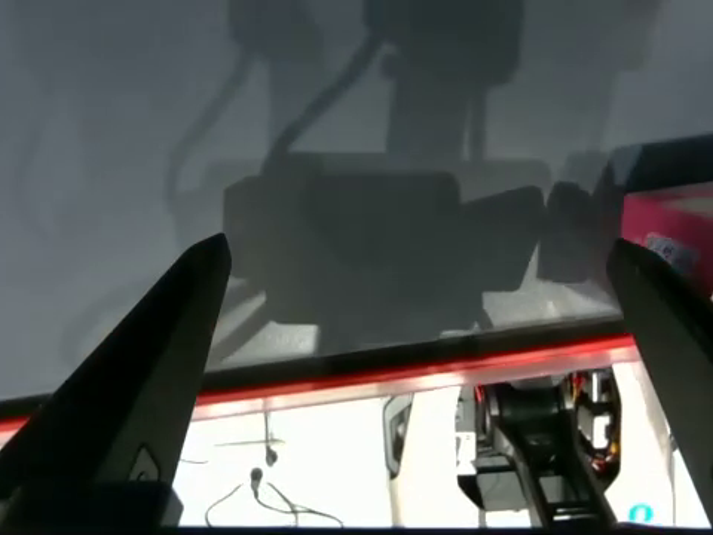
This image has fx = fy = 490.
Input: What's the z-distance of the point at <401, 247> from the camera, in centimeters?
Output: about 15.9 centimeters
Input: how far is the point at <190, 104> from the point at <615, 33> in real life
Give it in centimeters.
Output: about 13.0 centimeters
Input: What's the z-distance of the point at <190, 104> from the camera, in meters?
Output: about 0.153 meters
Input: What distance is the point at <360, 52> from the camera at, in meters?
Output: about 0.148 meters
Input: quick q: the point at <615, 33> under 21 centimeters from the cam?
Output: yes
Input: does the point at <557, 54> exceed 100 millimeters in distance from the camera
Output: yes
